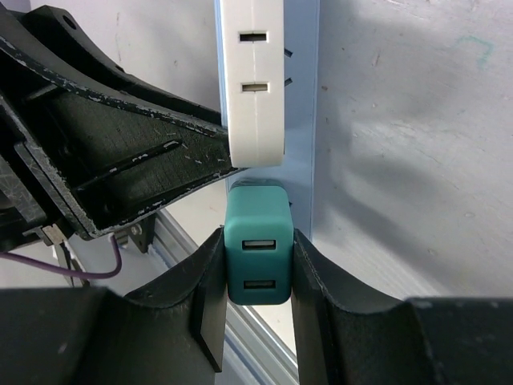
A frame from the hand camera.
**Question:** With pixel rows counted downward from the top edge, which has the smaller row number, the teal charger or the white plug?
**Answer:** the white plug

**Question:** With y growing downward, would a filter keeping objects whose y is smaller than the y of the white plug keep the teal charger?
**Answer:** no

